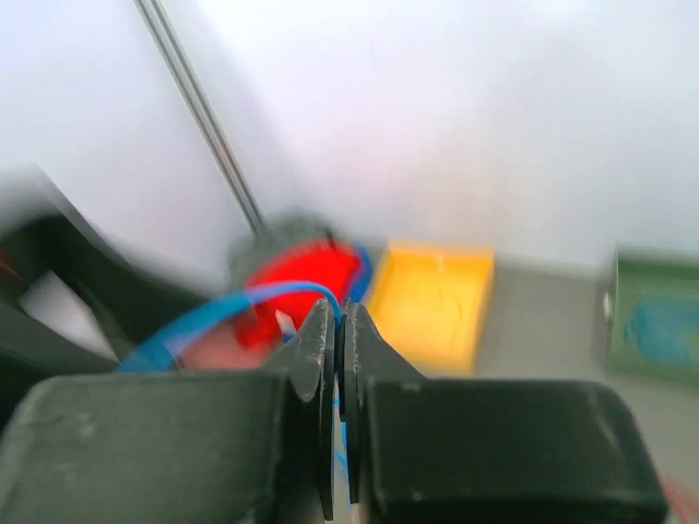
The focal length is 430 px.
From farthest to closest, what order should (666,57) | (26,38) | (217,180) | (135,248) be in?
(217,180) → (135,248) → (26,38) → (666,57)

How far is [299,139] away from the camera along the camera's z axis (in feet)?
2.593

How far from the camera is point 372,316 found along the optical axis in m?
0.726

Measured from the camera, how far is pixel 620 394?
54.3 centimetres

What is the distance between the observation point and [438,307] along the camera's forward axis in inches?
28.38

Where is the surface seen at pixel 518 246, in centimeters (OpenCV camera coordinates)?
(28.7, -2.6, 73.2)

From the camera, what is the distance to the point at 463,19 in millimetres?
526

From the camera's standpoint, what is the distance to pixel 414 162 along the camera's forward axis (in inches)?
27.95

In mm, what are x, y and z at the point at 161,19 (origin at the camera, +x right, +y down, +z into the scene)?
(-327, -417, 728)

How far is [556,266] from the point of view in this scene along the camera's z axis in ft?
2.365

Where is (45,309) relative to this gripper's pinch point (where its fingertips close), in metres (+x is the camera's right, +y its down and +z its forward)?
(-0.130, 0.003, 0.034)

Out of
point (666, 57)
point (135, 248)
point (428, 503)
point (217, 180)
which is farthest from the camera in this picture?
point (217, 180)

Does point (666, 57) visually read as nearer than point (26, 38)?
Yes

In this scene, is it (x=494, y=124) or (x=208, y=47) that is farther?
(x=208, y=47)

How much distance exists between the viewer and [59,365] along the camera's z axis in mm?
118

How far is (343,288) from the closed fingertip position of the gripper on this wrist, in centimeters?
57.7

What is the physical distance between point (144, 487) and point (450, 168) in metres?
0.699

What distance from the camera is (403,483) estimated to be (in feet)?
0.096

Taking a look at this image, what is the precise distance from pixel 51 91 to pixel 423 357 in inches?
26.52

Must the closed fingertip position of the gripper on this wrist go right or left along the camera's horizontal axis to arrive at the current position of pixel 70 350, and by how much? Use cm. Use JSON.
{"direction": "left", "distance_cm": 8.0}

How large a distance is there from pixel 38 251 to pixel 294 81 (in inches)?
23.30

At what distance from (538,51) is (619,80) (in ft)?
0.322

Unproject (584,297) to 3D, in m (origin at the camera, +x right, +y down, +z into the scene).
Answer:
(0.365, 0.056, 0.663)

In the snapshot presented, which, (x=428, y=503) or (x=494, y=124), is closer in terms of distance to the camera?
(x=428, y=503)

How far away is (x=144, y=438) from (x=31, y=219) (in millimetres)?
213

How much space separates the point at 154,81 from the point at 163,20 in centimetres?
10.2

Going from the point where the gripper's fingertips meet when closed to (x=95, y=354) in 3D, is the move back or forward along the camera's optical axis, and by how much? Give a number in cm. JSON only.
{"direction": "back", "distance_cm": 1.9}
